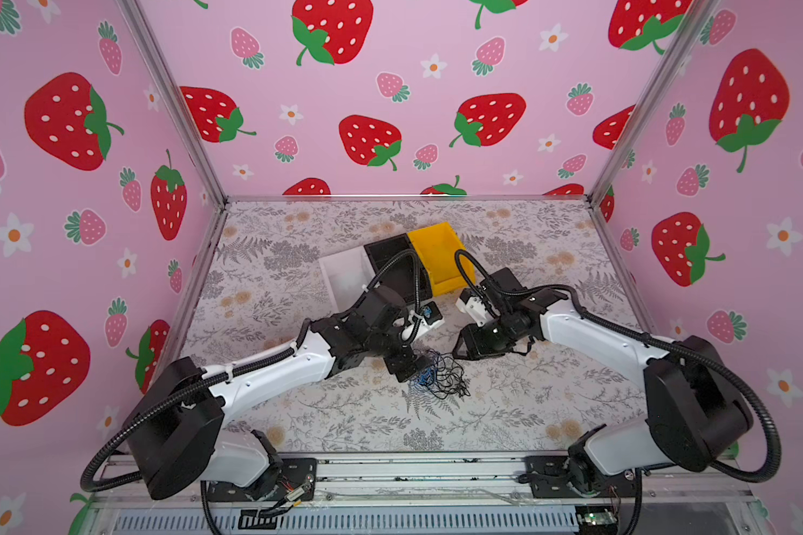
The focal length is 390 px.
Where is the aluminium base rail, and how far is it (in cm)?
(425, 493), 74.1 cm
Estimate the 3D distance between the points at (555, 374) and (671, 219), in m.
0.464
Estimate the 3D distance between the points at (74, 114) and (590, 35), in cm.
106.9
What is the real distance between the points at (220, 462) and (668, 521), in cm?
78.7
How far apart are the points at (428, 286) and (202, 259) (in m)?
0.665
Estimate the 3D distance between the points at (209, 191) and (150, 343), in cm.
48.3
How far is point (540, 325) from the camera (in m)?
0.626
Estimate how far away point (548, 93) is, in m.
1.011
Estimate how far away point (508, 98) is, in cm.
103.9
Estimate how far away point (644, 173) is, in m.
1.045
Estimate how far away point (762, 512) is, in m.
0.721
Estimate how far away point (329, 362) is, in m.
0.563
